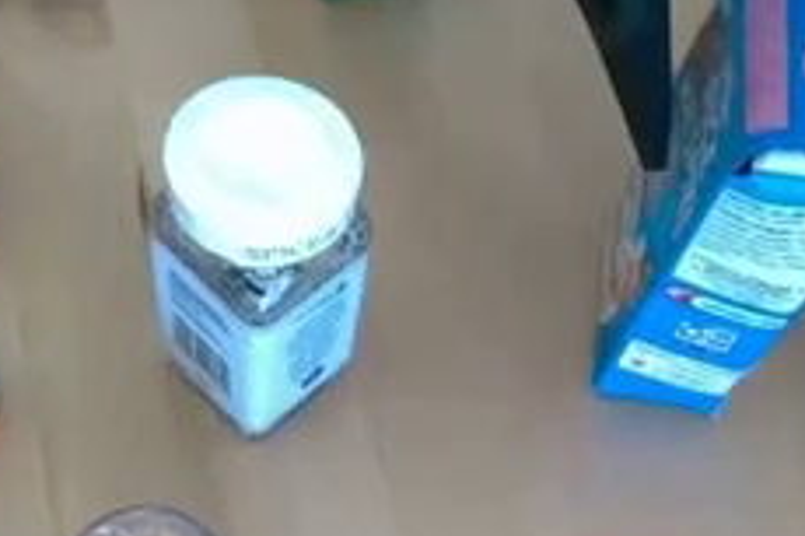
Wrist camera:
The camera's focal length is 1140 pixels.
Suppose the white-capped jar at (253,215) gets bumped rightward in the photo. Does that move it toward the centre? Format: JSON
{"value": "yes"}

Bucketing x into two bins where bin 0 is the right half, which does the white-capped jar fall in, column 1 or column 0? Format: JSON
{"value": "column 1"}

